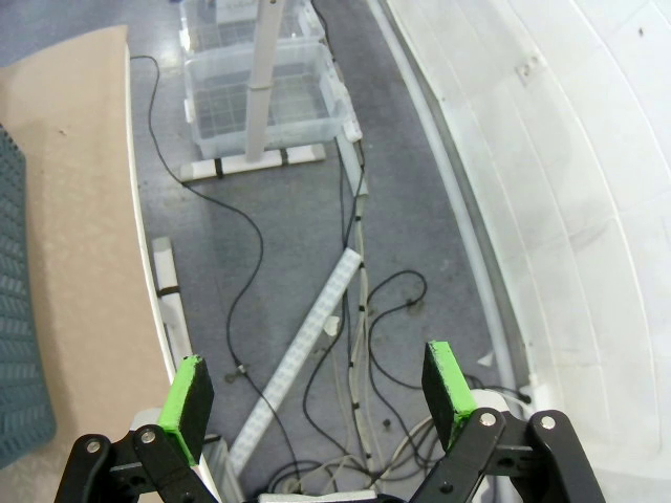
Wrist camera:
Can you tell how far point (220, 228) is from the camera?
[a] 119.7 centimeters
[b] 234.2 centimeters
a
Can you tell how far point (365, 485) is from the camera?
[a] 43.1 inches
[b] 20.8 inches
a
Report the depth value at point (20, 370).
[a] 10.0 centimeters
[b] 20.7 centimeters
b
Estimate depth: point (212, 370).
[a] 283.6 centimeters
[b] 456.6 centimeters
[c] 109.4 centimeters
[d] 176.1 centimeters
c
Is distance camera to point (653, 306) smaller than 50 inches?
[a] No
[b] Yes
b
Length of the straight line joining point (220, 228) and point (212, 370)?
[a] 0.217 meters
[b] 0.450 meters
b
